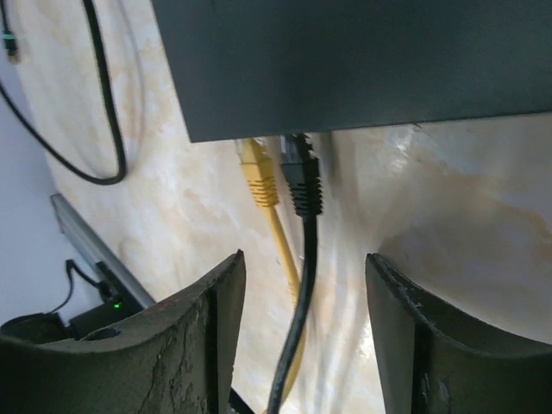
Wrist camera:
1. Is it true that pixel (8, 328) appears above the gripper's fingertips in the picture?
no
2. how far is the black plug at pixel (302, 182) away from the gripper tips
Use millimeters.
roughly 32 millimeters
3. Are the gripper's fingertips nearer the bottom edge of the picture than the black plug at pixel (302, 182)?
yes
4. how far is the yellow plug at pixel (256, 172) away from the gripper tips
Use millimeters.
roughly 44 millimeters
